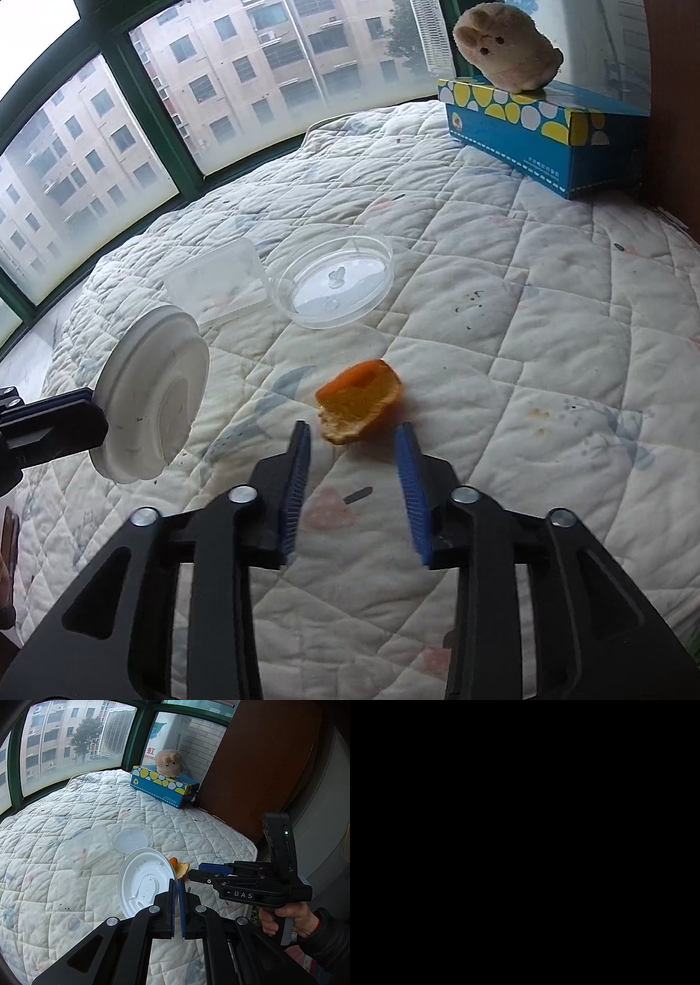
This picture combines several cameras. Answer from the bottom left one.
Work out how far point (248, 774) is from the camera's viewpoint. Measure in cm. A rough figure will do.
35cm
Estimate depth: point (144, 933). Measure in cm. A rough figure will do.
6cm
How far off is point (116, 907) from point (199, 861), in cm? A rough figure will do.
20cm
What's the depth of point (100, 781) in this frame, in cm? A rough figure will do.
44cm
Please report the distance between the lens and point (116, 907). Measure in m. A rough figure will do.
0.18m
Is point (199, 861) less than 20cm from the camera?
no
